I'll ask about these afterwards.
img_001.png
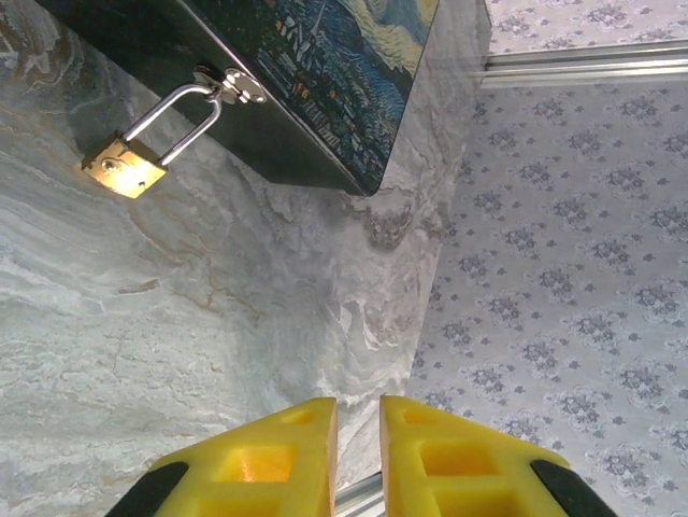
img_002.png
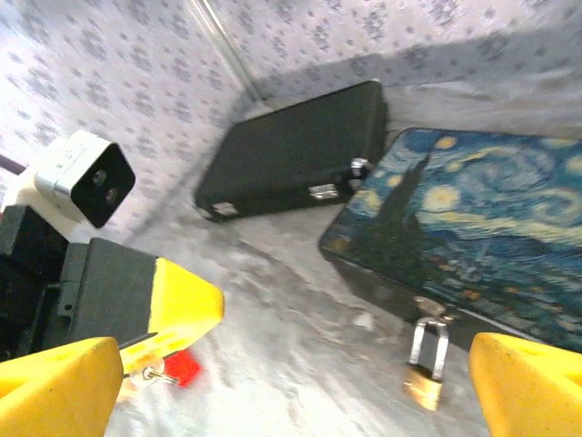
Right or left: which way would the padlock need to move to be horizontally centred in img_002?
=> left
